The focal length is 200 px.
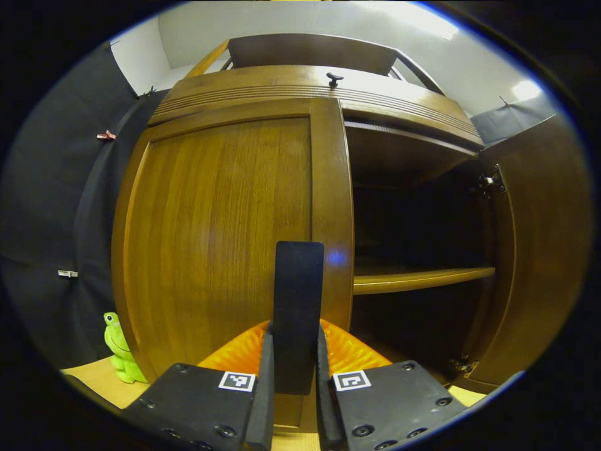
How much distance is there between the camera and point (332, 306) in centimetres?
15.6

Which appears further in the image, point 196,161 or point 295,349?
point 196,161

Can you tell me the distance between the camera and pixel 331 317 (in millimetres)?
151

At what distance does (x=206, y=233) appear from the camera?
17.2 cm

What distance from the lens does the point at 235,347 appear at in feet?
0.30

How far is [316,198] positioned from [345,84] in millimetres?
238

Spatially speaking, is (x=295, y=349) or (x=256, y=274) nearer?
(x=295, y=349)

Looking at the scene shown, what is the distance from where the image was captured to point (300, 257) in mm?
122

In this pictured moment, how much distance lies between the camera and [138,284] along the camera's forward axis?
16.4 cm

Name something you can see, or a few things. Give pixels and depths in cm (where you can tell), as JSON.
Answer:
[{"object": "shelf", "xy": [418, 279]}, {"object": "wooden shoe cabinet", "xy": [318, 94], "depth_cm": 22.3}, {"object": "green frog toy", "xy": [121, 357]}]

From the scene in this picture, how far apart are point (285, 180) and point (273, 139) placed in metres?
0.05

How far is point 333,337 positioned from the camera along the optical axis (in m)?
0.11

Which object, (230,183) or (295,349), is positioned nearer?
(295,349)

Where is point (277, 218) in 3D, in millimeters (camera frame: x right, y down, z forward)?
(-20, -7, 174)

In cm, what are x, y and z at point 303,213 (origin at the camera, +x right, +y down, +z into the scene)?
(0.3, -1.1, 17.4)

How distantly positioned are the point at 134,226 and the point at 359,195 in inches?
20.71

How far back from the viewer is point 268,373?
0.07 m

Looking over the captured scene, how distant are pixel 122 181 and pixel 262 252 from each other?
0.738 feet
